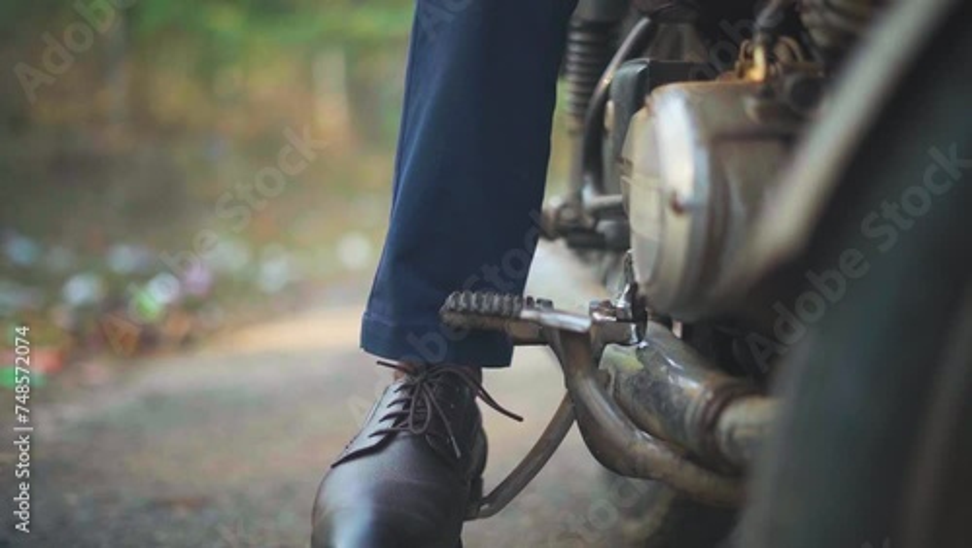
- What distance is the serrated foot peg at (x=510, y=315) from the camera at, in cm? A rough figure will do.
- 174 centimeters
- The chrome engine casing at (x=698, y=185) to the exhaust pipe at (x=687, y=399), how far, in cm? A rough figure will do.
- 19 centimeters
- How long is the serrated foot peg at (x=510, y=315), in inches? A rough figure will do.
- 5 inches
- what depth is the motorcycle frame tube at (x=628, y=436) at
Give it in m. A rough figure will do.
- 1.65 meters
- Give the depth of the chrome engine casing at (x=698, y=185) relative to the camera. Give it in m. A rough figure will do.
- 1.47 meters
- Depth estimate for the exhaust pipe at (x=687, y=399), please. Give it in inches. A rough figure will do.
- 62 inches
